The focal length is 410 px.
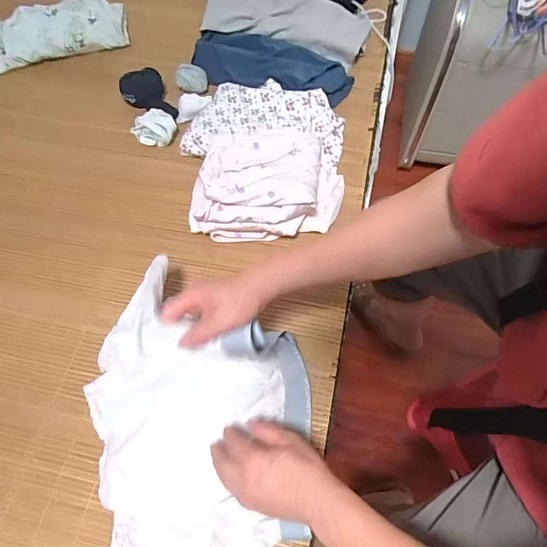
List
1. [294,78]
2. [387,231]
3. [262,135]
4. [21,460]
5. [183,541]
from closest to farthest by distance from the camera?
[387,231], [183,541], [21,460], [262,135], [294,78]

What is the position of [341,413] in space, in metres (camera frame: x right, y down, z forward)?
(0.152, 0.311, 0.890)

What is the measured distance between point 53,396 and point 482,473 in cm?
54.0

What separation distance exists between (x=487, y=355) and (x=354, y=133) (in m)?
0.593

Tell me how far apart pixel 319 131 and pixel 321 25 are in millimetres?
268

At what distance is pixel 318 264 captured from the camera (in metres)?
0.394

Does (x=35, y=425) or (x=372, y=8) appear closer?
(x=35, y=425)

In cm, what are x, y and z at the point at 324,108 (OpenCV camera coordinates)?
(9.2, -29.4, 74.1)

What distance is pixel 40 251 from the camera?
66.2 centimetres

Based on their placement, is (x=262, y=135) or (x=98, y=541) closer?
(x=98, y=541)

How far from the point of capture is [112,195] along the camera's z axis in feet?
2.315

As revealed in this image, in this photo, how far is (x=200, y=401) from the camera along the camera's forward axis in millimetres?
522

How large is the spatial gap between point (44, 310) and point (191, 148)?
0.357 metres

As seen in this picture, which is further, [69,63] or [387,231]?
[69,63]

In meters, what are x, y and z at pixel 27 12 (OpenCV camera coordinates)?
(-0.508, -0.538, 0.862)

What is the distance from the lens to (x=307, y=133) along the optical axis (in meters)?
0.701

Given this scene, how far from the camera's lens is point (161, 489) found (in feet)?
1.529

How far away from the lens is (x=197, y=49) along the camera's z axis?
2.676ft

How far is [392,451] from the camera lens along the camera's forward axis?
0.856m

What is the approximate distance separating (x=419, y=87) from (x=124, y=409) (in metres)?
1.319

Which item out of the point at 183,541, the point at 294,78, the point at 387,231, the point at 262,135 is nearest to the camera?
the point at 387,231

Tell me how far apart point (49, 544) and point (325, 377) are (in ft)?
1.262

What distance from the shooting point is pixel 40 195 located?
2.334 ft
